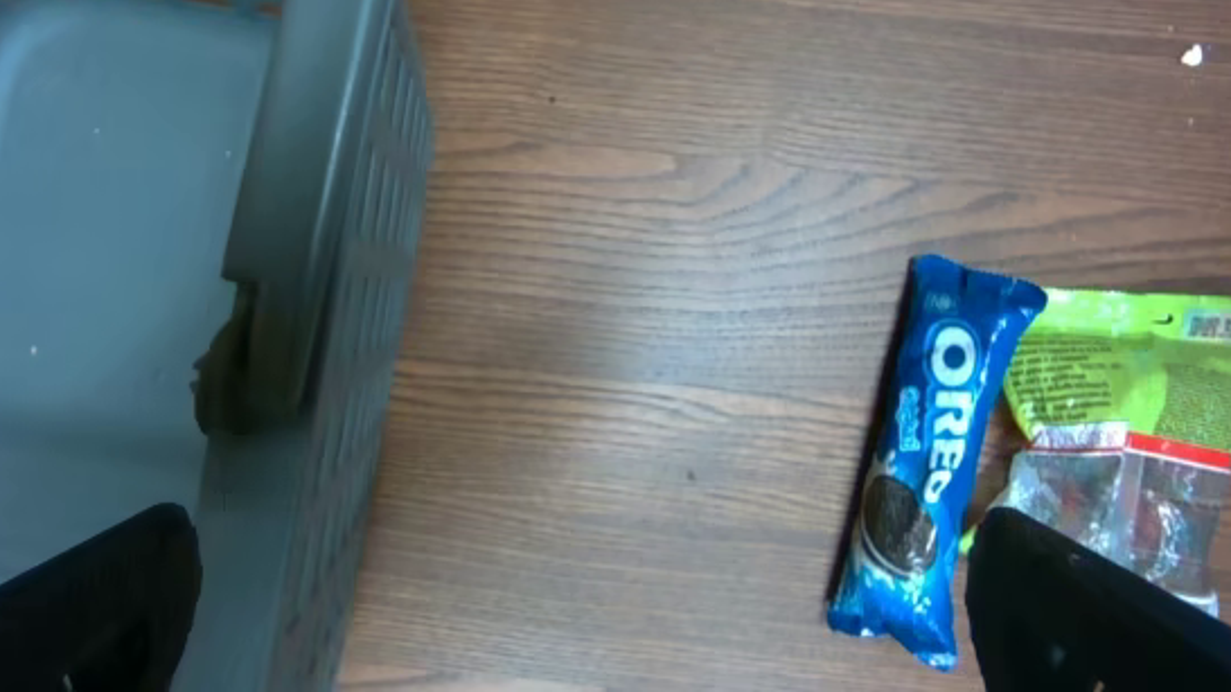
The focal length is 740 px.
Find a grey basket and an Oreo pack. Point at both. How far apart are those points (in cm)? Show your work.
Grey basket: pixel (143, 116), depth ≈ 38.2 cm
Oreo pack: pixel (972, 307), depth ≈ 36.4 cm
Difference in the image plane ≈ 43.8 cm
Depth difference = 38.2 - 36.4 = 1.8 cm
Distance = sqrt(difference in the image plane^2 + depth difference^2) = sqrt(43.8^2 + 1.8^2) = 43.8 cm
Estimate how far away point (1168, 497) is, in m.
0.36
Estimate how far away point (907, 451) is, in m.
0.36
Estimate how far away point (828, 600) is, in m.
0.39
